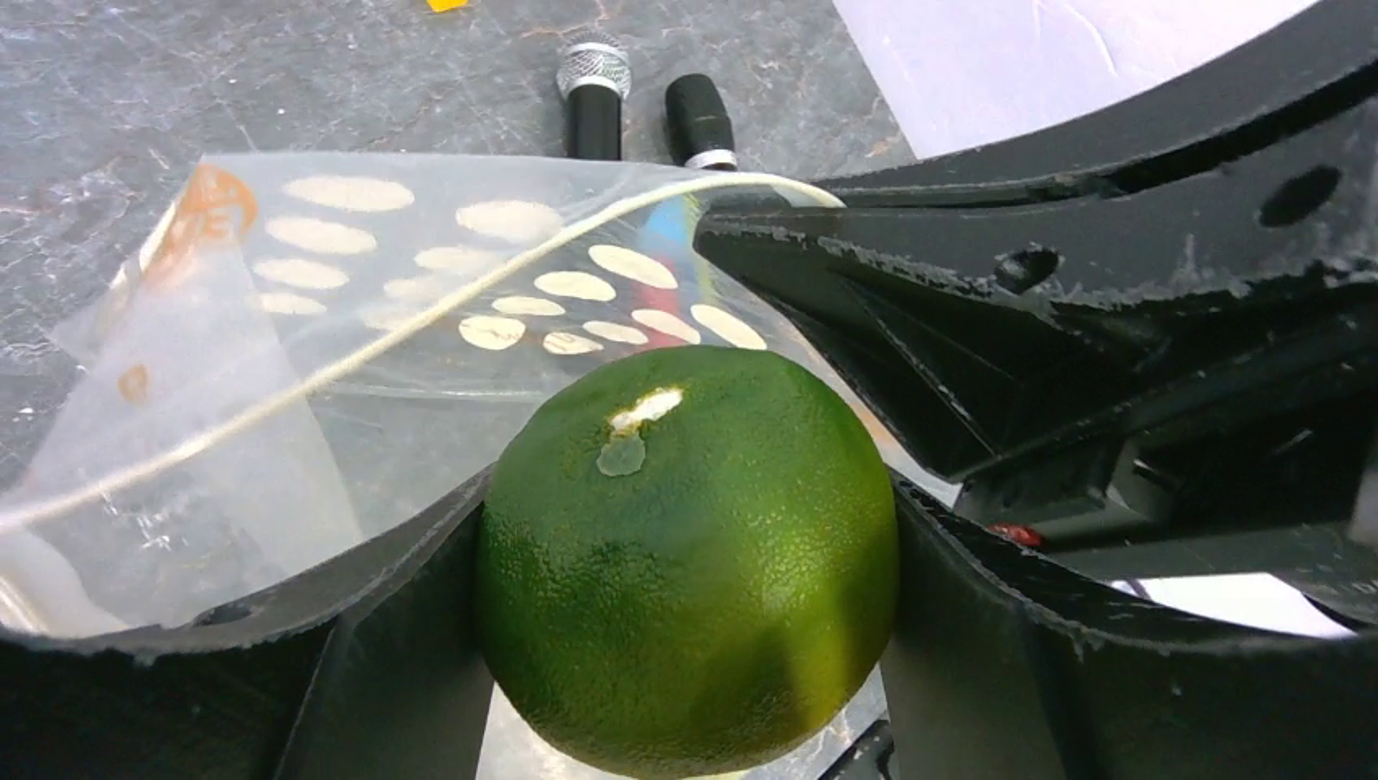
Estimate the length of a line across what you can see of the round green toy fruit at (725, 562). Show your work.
Real size ≈ 6.5 cm
Edges: (478, 562), (899, 562)
Apparent size = 899 − 478 = 421 px
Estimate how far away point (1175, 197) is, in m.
0.09
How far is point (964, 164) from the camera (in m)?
0.12
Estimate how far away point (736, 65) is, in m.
0.58
